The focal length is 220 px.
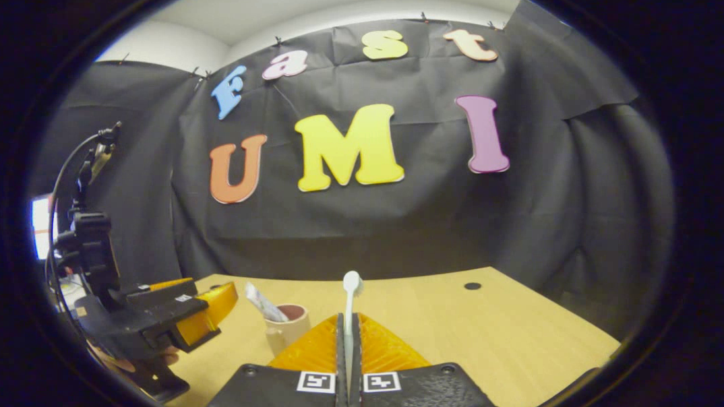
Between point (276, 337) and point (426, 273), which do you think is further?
point (426, 273)

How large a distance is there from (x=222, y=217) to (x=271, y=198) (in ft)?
0.934

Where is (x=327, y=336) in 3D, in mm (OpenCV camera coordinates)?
(-19, 85, 99)

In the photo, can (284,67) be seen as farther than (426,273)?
Yes

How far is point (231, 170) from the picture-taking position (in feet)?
2.644

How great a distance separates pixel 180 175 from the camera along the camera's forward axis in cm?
82.9

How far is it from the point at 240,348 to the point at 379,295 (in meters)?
0.412

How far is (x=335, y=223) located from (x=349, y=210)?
0.070 metres

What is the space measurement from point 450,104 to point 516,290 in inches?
27.48

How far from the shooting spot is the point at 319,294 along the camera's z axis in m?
0.608

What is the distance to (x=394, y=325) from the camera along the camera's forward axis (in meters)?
0.396

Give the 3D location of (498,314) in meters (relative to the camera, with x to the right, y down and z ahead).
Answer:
(0.315, 0.273, 0.351)

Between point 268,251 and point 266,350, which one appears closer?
point 266,350

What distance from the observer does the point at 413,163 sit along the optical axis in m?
0.666

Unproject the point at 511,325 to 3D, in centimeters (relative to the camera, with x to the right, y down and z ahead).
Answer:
(31.7, 27.4, 29.1)

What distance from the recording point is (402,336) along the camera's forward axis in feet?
1.133

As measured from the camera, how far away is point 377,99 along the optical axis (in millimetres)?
709

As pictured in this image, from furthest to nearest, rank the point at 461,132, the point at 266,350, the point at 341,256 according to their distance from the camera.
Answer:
the point at 341,256, the point at 461,132, the point at 266,350

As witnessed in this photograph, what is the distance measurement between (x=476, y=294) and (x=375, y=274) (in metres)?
0.356

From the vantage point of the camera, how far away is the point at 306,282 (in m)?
0.724

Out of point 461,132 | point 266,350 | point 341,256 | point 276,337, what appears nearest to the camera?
point 276,337

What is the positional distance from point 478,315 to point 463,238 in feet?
1.080

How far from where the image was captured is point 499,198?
610 millimetres
